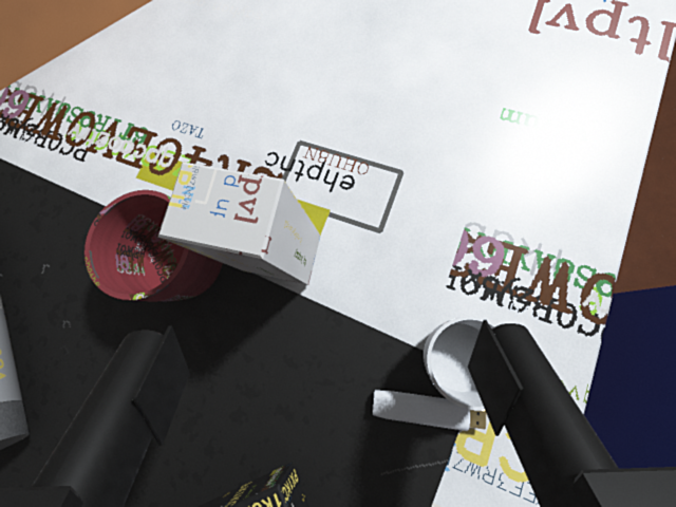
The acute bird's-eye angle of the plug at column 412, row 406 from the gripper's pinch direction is 8 deg.
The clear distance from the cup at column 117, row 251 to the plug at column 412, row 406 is 9.0 centimeters.
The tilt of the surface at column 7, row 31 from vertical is 0 deg.
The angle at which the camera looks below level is 77 deg.
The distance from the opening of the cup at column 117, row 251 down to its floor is 3.1 centimeters.
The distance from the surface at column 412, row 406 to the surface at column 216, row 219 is 10.7 centimeters.
